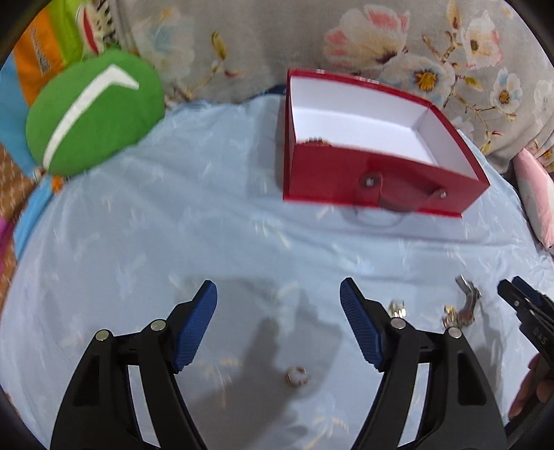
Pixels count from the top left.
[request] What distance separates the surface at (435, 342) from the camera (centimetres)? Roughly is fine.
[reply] 6 centimetres
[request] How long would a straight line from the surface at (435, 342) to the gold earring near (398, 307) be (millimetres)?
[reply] 140 millimetres
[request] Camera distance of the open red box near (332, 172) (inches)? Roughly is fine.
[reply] 9 inches
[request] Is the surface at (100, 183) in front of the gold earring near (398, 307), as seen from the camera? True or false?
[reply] false
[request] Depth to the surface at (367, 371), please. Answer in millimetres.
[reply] 142 millimetres
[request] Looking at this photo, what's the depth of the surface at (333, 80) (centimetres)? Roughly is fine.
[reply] 33 centimetres
